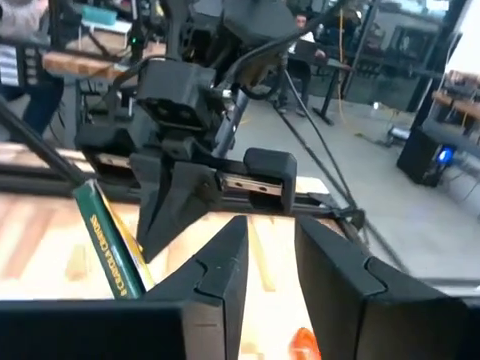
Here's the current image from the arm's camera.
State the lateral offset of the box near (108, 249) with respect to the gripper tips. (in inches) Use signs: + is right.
-2.9
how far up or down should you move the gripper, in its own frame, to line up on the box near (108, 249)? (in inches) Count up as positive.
-1.0
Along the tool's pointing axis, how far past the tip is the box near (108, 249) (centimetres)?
2.9
